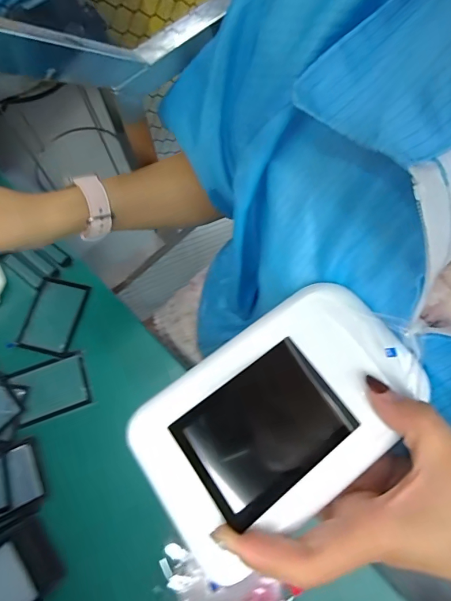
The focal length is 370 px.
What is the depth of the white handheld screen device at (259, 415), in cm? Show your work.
Edge pixels: (167, 515), (385, 324)
Actual span: about 15.4 cm
Span in pixels = sqrt((385 - 167)^2 + (515 - 324)^2) = 290 px
Depth = focal length * actual span / span in pixels = 370 * 15.4 / 290 = 19.6 cm
